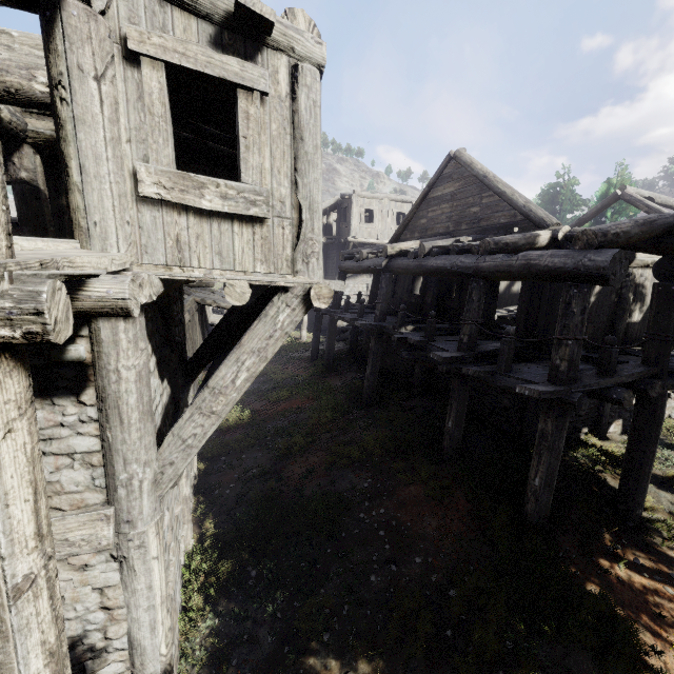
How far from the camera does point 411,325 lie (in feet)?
35.9

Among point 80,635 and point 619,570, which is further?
point 619,570

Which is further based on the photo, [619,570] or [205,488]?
[205,488]

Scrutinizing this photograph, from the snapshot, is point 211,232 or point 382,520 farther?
point 382,520

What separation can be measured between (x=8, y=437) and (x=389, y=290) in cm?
1087

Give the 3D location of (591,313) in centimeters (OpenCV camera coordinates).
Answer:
(672, -63, 890)

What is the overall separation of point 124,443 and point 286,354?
56.1 ft

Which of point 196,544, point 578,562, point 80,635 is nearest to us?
point 80,635

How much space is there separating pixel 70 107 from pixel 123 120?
0.44 m

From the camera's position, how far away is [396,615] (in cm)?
512

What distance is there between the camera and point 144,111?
3414 millimetres

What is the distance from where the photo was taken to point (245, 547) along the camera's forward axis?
7.01m

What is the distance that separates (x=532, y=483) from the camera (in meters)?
6.18

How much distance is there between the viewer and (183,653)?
5355 mm

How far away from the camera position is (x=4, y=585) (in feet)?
5.55

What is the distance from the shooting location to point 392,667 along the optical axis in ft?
15.5

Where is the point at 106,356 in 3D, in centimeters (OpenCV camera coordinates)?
(-242, 20, 354)

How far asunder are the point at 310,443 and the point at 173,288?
22.4 feet

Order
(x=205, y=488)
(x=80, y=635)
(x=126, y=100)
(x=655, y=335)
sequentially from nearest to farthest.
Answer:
(x=126, y=100) < (x=80, y=635) < (x=655, y=335) < (x=205, y=488)

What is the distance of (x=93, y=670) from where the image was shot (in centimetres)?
403

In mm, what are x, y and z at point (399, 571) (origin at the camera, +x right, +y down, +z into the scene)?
(1087, 4063, 5844)

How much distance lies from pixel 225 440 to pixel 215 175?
833cm

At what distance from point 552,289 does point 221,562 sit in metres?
9.55
